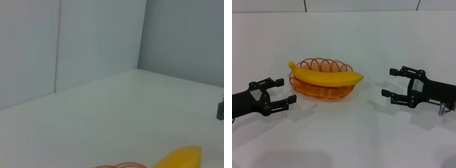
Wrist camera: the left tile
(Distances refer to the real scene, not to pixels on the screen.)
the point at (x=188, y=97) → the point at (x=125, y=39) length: 249 millimeters
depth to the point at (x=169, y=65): 1076 millimeters
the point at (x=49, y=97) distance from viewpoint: 745 millimeters
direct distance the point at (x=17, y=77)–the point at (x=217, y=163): 375 millimeters
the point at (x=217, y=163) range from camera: 544 millimeters
